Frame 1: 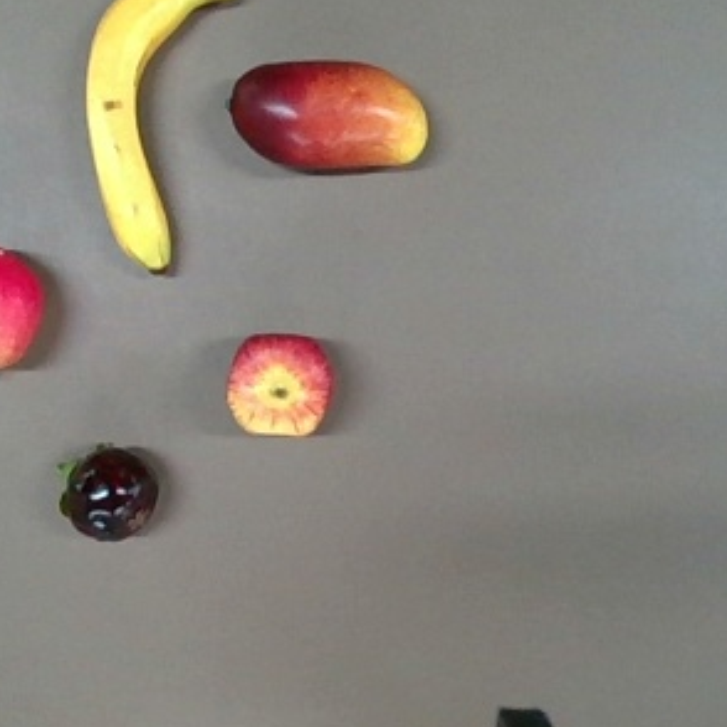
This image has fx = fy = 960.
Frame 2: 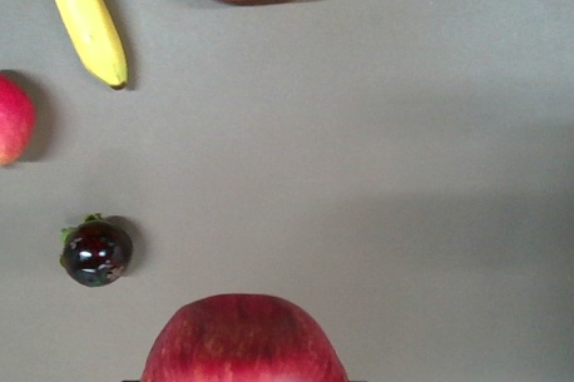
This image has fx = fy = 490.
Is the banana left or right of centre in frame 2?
left
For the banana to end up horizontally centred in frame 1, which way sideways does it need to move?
right
